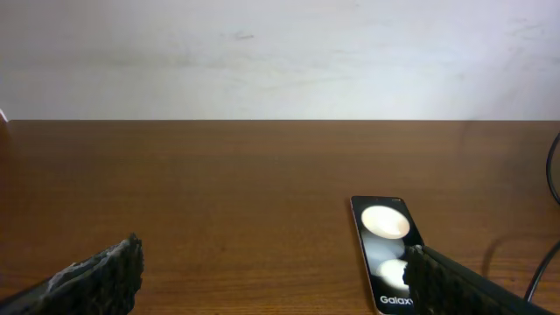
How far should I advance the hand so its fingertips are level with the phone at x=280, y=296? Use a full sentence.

In the pointing direction, the distance still to close between the jaws and the phone at x=280, y=296 is 0.111 m.

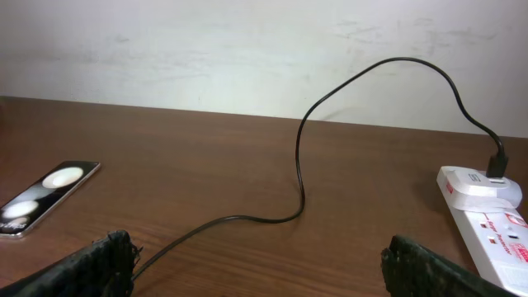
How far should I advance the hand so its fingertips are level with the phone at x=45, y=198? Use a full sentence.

In the pointing direction, the distance still to close between the jaws and the phone at x=45, y=198 is 0.244 m.

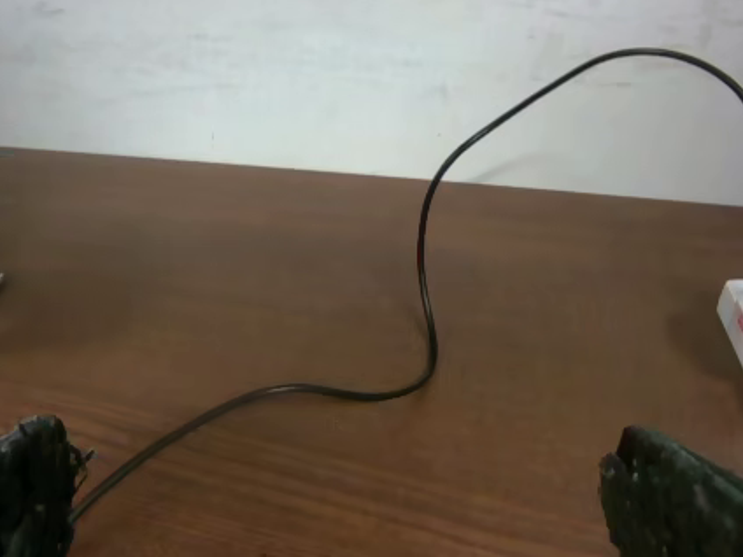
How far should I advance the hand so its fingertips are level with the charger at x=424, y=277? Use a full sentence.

In the pointing direction, the distance still to close between the jaws and the charger at x=424, y=277 is 0.325 m.

